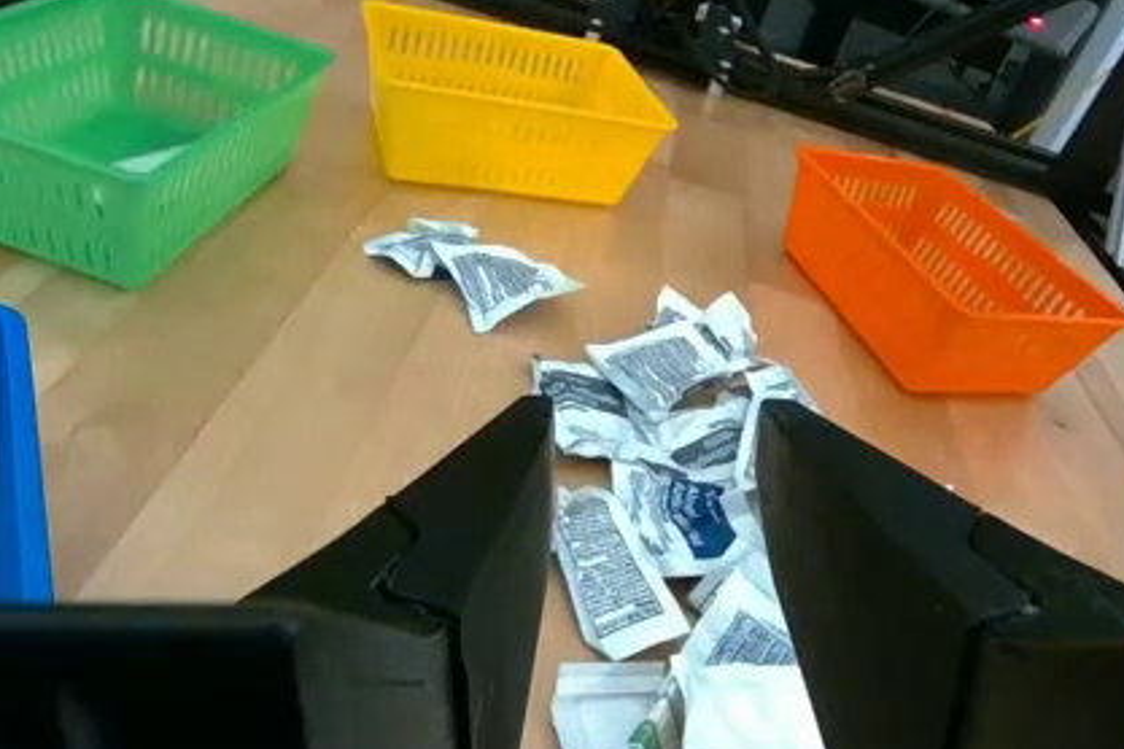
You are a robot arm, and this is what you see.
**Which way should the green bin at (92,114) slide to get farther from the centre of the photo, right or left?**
left

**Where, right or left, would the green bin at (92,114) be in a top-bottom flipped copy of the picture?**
left

